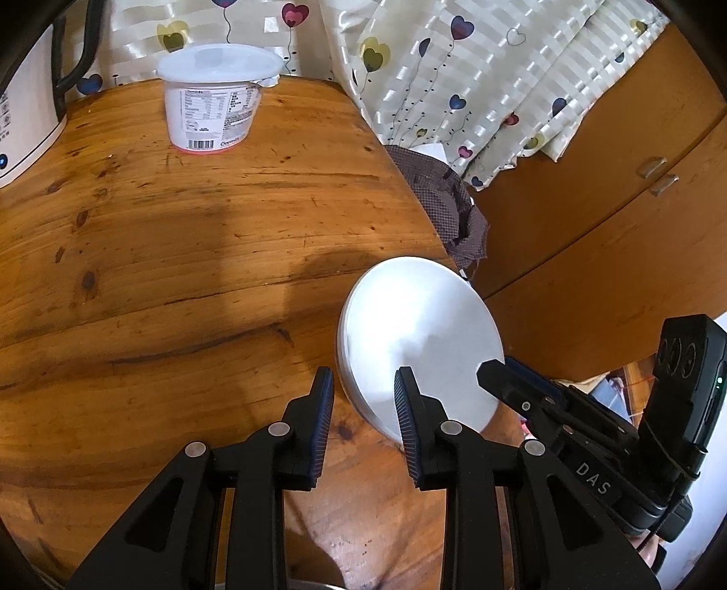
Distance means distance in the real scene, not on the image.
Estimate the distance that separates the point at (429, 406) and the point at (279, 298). It's about 5.1 inches.
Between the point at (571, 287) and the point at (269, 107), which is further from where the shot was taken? The point at (571, 287) is further away.
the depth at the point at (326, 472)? Approximately 5.9 inches.
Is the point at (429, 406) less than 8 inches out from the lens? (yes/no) Yes.
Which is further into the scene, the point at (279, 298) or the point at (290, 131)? The point at (290, 131) is deeper.
